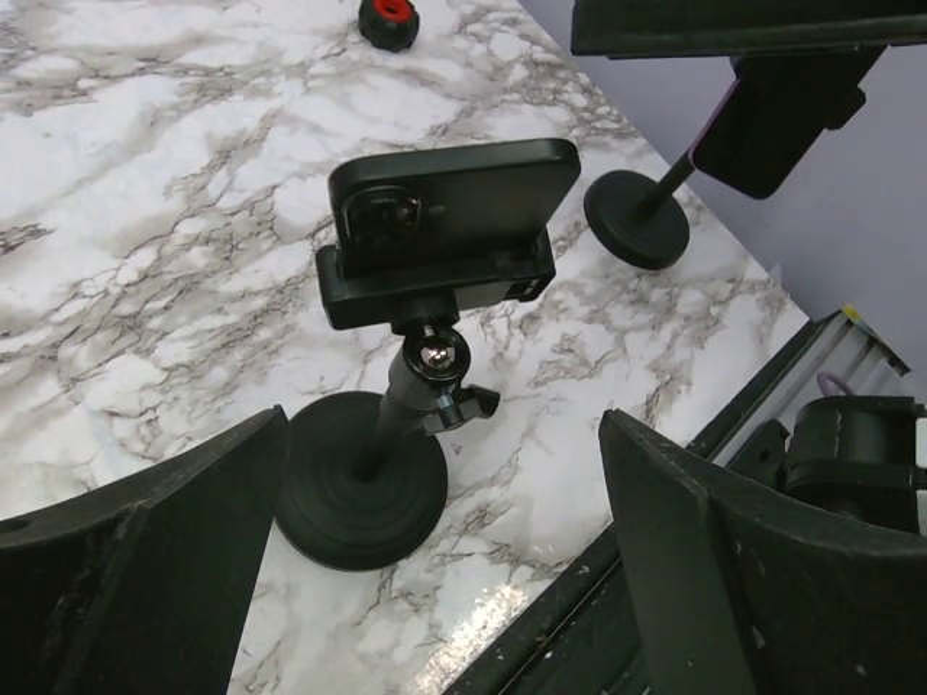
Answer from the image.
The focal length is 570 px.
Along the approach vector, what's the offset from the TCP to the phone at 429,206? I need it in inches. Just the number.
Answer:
2
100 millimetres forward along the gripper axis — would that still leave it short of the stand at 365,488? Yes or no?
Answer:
No
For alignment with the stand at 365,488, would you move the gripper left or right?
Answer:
left
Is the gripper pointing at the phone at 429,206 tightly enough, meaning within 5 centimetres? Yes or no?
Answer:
Yes
